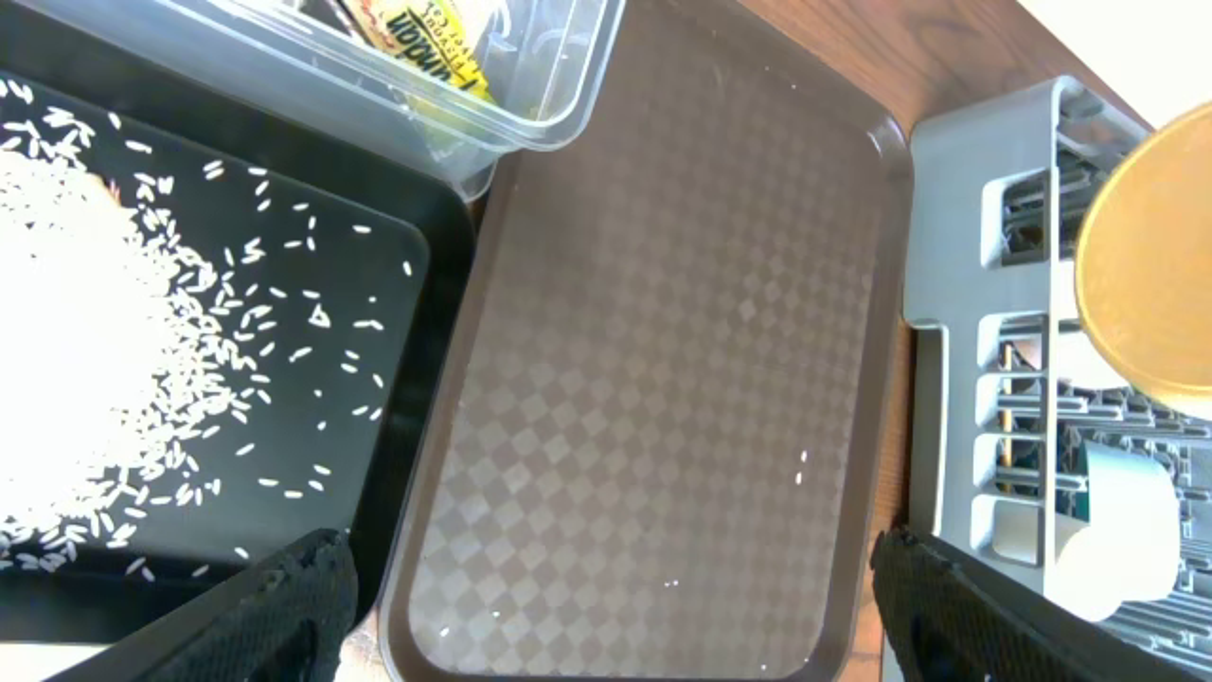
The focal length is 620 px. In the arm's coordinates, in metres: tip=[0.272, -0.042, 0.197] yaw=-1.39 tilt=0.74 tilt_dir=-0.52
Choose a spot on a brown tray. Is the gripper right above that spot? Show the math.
Brown tray: at (633, 540)
Spot straight below the gripper: (373, 452)
Error right in the image ~ 0.136 m
Error up in the image ~ -0.052 m
Image right, in the arm's axes = (cos(yaw), sin(yaw)) = (cos(-1.39), sin(-1.39)) = (0.180, -0.984)
Image up, in the arm's axes = (-sin(yaw), cos(yaw)) = (0.984, 0.180)
Move = error right * image right + error up * image up = 0.136 * (0.180, -0.984) + (-0.052) * (0.984, 0.180) = (-0.027, -0.143) m
Goal = tip + move = (0.272, -0.042) + (-0.027, -0.143) = (0.245, -0.185) m
Distance to move = sqrt((-0.027)**2 + (-0.143)**2) = 0.146 m
Lined up (within 0.02 m)? 0.146 >= 0.02, so no
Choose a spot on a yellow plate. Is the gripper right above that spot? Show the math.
Yellow plate: at (1146, 228)
Spot straight below the gripper: (373, 452)
Error right in the image ~ 0.394 m
Error up in the image ~ 0.125 m
Image right, in the arm's axes = (cos(yaw), sin(yaw)) = (cos(-1.39), sin(-1.39)) = (0.180, -0.984)
Image up, in the arm's axes = (-sin(yaw), cos(yaw)) = (0.984, 0.180)
Move = error right * image right + error up * image up = 0.394 * (0.180, -0.984) + 0.125 * (0.984, 0.180) = (0.194, -0.365) m
Goal = tip + move = (0.272, -0.042) + (0.194, -0.365) = (0.466, -0.407) m
Distance to move = sqrt(0.194**2 + (-0.365)**2) = 0.413 m
Lined up (within 0.02 m)? 0.413 >= 0.02, so no
